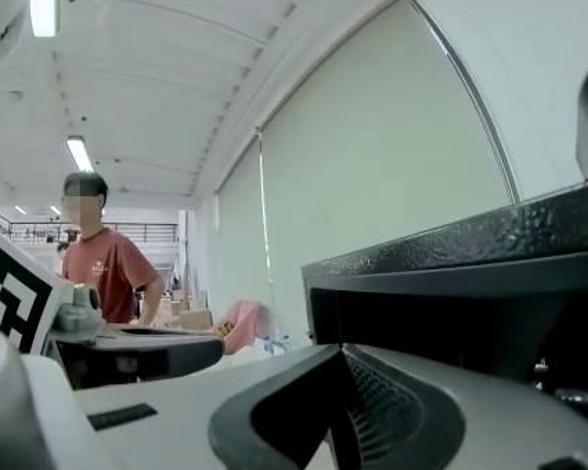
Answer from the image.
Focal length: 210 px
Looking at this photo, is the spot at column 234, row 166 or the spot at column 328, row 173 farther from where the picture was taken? The spot at column 234, row 166
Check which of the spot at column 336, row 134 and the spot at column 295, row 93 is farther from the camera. The spot at column 295, row 93
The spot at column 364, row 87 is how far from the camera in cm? 100.2 cm
